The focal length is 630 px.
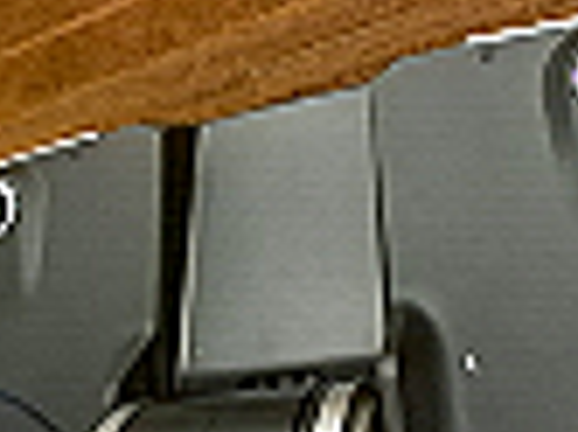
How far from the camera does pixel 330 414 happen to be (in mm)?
334

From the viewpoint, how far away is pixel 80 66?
97.0cm

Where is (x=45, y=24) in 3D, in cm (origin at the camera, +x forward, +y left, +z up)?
(101.9, 36.7, 29.3)

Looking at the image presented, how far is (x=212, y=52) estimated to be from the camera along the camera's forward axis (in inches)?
33.81

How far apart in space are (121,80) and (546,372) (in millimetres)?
735

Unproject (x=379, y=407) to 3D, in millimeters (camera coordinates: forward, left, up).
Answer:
(357, -52, -110)

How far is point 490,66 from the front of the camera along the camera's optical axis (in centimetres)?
44.1

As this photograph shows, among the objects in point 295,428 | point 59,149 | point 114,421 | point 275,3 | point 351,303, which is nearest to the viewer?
point 295,428

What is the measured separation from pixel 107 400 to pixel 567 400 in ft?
1.132

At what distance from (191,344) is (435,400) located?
21.6cm

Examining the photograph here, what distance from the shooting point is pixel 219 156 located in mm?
567

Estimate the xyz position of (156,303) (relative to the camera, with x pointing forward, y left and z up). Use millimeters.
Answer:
(524, 104, -70)

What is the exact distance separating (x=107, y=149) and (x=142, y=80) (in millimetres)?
352

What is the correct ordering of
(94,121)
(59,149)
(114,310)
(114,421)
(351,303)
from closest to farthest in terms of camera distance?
(114,421) → (351,303) → (114,310) → (59,149) → (94,121)

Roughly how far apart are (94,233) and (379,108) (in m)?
0.271

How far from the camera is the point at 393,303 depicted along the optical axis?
427 millimetres

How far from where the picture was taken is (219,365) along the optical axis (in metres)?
0.509

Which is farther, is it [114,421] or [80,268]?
[80,268]

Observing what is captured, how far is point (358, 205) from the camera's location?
48.9cm

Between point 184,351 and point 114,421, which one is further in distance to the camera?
point 184,351

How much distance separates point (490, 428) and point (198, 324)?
0.252 m

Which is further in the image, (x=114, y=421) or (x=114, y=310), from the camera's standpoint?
(x=114, y=310)

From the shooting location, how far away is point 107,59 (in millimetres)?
945
